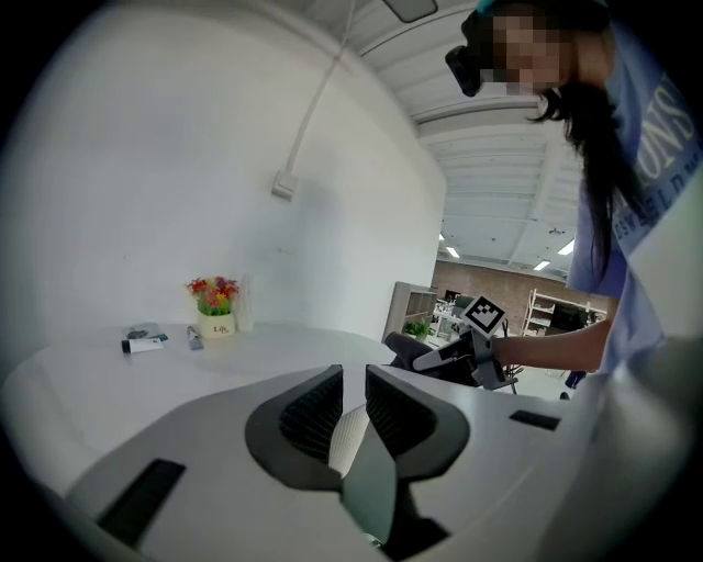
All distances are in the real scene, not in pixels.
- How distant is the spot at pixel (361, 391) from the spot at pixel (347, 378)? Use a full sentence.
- The real-world distance between the spot at pixel (347, 378) and the spot at pixel (361, 391) is approximately 2.4 inches.
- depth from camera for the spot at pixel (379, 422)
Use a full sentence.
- The depth of the spot at pixel (379, 422) is 3.4 inches.
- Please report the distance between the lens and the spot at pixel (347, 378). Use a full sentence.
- Measured from the camera, the spot at pixel (347, 378) is 17.4 inches away.
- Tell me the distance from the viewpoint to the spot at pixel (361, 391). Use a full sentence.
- The range from the camera to the spot at pixel (361, 391) is 15.6 inches.
